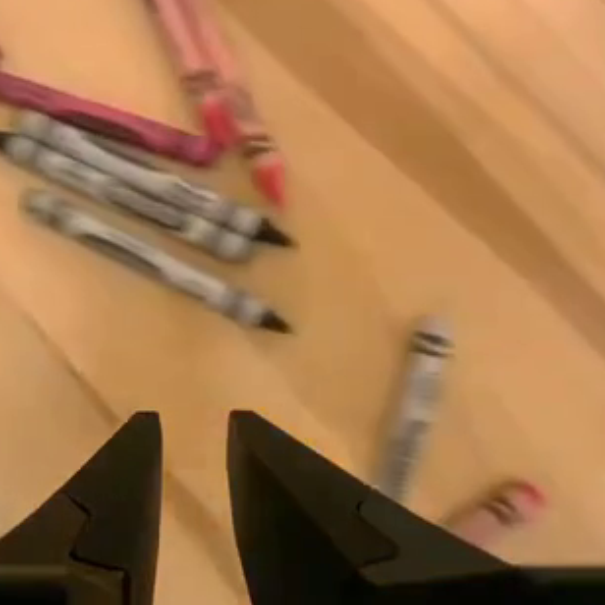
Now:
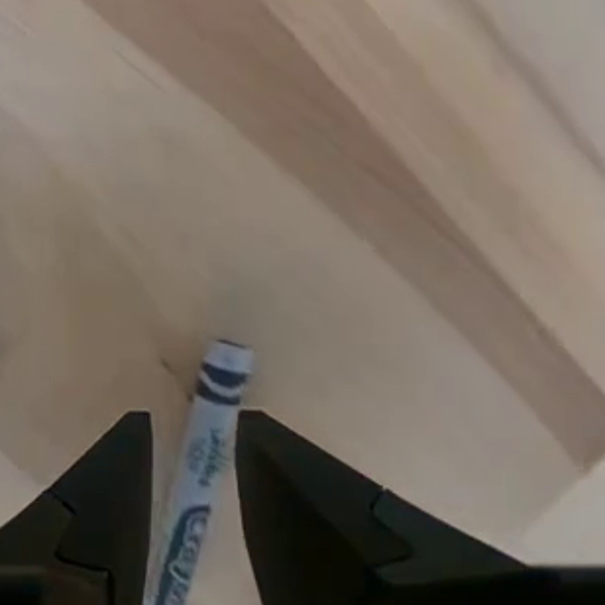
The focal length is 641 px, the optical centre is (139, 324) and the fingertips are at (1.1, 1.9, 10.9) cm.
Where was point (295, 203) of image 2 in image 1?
[472, 242]
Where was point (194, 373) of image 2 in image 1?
[410, 339]
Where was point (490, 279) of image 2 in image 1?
[592, 295]
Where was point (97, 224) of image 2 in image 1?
[357, 248]
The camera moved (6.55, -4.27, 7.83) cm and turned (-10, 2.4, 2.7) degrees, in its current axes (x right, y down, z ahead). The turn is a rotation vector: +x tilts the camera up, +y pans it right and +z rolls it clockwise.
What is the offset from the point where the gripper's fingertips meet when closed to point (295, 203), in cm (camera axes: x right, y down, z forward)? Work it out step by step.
Match in image 1: (472, 242)
Lens distortion: small
With the camera's turn undone = (472, 242) rotated by (10, -2.4, -2.7) degrees = (444, 112)
Shift in x = 444 − 295 = 149 px
Pixels from centre = 444 − 139 = 305 px
Depth = (focal length × move right − pixels from centre × move ahead) ÷ shift = (641 × 6.55 − 305 × 7.83) ÷ 149 = (4198.55 − 2388.15) ÷ 149 = 1810.4 ÷ 149 = 12.2 cm
Right of the camera = (x − centre x) × depth ÷ focal length = (295 − 139) × 12.2 ÷ 641 = 3.0 cm
Down from the camera = (y − centre y) × depth ÷ focal length = (203 − 324) × 12.2 ÷ 641 = -2.3 cm
Offset = (right, down, depth) − fingertips = (3.0, -2.3, 12.2) − (1.1, 1.9, 10.9) = (1.9, -4.2, 1.3) cm
Is that point where the fingertips would close? no
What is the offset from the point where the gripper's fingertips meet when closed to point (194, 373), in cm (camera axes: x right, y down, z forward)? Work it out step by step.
Match in image 1: (410, 339)
Lens distortion: small
With the camera's turn undone = (410, 339) rotated by (10, -2.4, -2.7) degrees = (380, 215)
Shift in x = 380 − 194 = 186 px
Pixels from centre = 380 − 139 = 241 px
Depth = (focal length × move right − pixels from centre × move ahead) ÷ shift = (641 × 6.55 − 241 × 7.83) ÷ 186 = (4198.55 − 1887.03) ÷ 186 = 2311.52 ÷ 186 = 12.4 cm
Right of the camera = (x − centre x) × depth ÷ focal length = (194 − 139) × 12.4 ÷ 641 = 1.1 cm
Down from the camera = (y − centre y) × depth ÷ focal length = (373 − 324) × 12.4 ÷ 641 = 0.9 cm
Offset = (right, down, depth) − fingertips = (1.1, 0.9, 12.4) − (1.1, 1.9, 10.9) = (0.0, -1.0, 1.5) cm
Is that point where the fingertips would close? no
